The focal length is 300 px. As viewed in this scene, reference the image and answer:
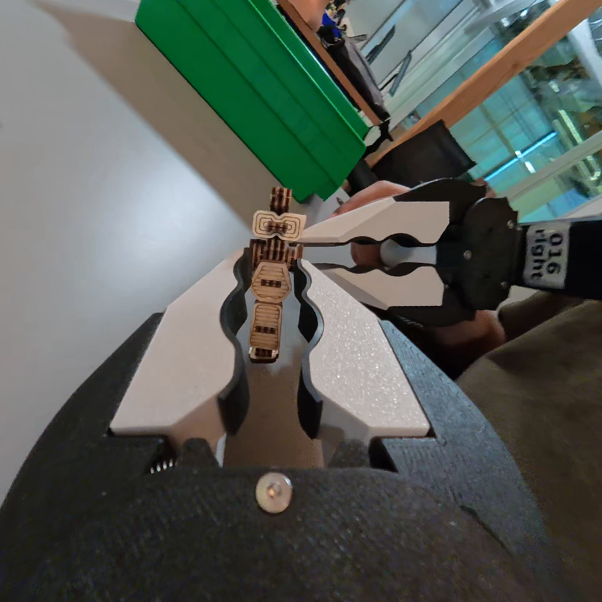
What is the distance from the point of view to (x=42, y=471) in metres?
0.05

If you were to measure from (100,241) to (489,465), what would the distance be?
0.18m

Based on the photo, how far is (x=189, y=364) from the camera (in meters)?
0.08

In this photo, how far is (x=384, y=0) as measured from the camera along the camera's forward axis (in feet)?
15.94

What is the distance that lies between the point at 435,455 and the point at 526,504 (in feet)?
0.05

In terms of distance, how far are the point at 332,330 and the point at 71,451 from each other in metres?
0.07

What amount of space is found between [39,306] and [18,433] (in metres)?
0.05

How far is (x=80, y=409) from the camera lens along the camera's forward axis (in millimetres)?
65

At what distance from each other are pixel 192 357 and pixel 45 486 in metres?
0.04

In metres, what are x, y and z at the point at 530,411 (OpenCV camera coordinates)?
(0.167, 0.080, 0.244)

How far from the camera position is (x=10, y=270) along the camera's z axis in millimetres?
114

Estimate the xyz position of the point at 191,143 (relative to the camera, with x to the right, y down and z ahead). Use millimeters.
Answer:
(-103, -146, 265)

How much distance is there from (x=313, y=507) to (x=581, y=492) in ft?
0.67

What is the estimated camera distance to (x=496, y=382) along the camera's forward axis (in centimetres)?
28.5

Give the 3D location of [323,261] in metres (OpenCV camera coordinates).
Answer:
(0.022, -0.046, 0.342)

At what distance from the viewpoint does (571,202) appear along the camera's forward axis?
403.8 cm

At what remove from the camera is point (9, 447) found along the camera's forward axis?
3.66 inches

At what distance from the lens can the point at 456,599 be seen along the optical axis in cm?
4.4
